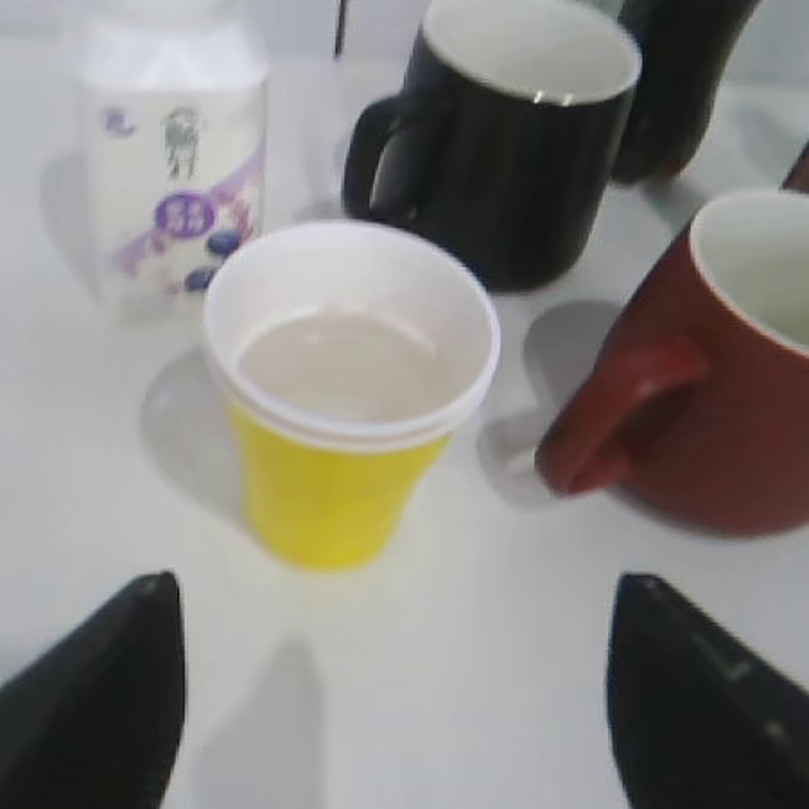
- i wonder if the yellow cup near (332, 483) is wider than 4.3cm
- Yes
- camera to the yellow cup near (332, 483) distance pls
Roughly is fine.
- ~21cm
